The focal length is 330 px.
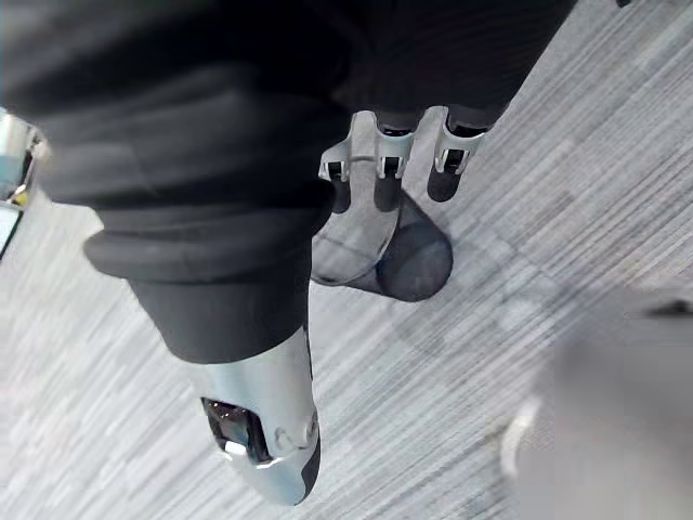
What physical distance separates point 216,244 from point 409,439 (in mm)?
663

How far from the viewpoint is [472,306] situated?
24.09 inches

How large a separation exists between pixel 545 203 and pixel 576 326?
0.22m

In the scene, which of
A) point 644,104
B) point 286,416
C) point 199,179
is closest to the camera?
point 199,179

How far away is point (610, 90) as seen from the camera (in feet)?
1.86

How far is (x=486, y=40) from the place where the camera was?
63mm

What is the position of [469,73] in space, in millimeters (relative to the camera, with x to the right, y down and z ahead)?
(27, -41, 68)

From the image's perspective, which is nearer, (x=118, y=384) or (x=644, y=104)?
(x=644, y=104)

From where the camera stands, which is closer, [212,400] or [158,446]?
[212,400]

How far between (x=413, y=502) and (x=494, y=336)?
1.072 feet

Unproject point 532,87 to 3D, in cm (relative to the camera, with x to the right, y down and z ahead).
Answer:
(38.4, -36.4, 64.8)

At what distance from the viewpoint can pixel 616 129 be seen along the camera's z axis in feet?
1.80

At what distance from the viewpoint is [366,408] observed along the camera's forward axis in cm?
67.1

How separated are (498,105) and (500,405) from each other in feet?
1.90

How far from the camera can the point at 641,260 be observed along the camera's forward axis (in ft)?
1.62

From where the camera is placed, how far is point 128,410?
1206 millimetres

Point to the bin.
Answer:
(392, 257)

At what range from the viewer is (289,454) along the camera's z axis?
2.76 inches
